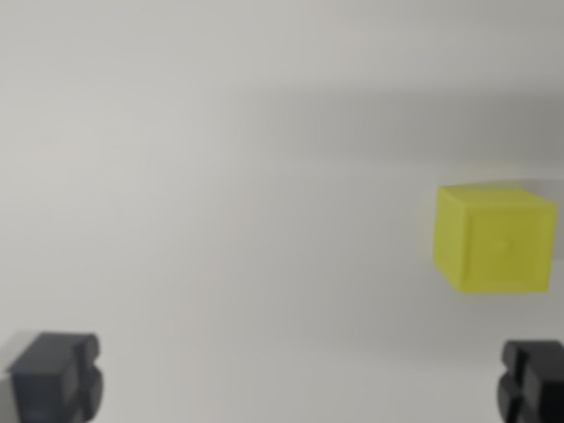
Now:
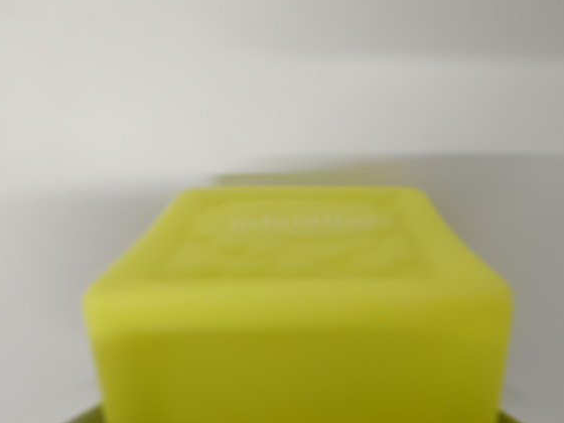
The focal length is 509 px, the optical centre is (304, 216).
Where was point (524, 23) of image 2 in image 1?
[557, 128]
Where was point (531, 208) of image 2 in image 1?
[560, 190]
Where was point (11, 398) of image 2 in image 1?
[359, 265]
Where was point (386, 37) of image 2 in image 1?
[511, 132]
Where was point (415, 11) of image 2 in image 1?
[521, 124]
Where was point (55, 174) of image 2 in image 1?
[393, 178]
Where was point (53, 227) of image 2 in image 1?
[388, 197]
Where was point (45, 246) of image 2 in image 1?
[384, 204]
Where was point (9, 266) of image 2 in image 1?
[370, 212]
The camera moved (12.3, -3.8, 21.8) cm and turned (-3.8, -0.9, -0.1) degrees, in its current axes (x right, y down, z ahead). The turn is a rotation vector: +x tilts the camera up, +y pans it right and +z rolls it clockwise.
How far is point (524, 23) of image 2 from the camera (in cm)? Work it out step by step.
In image 1: (557, 128)
Lens distortion: small
Without the rotation = (557, 128) rotated by (3.8, 0.9, 0.1) degrees = (571, 92)
Disparity in y = 92 - 23 = 69 px
Pixels from centre = 92 - 216 = -124 px
Depth = (focal length * move down - pixels from centre * move ahead) / disparity = (509 * (-3.8) - (-124) * 21.8) / 69 = (-1934.2 - (-2703.2)) / 69 = 769 / 69 = 11.1 cm
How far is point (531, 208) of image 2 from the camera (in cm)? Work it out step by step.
In image 1: (560, 190)
Lens distortion: small
Without the rotation = (560, 190) rotated by (3.8, 0.9, 0.1) degrees = (572, 156)
Disparity in y = 156 - 208 = -52 px
Pixels from centre = 156 - 216 = -60 px
Depth = (focal length * move down - pixels from centre * move ahead) / disparity = (509 * (-3.8) - (-60) * 21.8) / (-52) = (-1934.2 - (-1308)) / (-52) = -626.2 / (-52) = 12.0 cm
